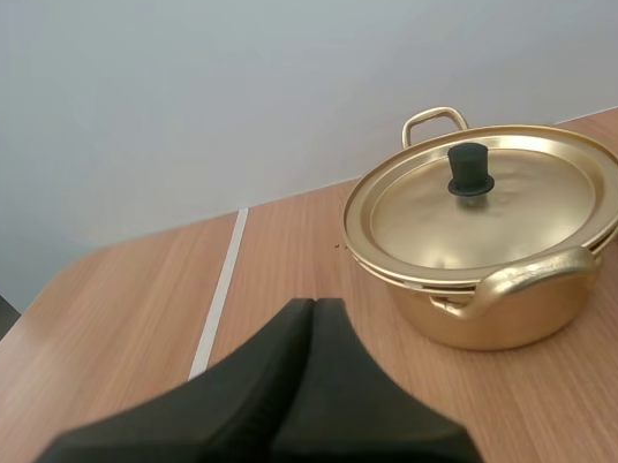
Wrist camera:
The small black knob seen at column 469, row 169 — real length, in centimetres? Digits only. 3.2
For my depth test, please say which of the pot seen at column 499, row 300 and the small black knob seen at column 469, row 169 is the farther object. small black knob
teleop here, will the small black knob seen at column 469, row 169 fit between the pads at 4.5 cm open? yes
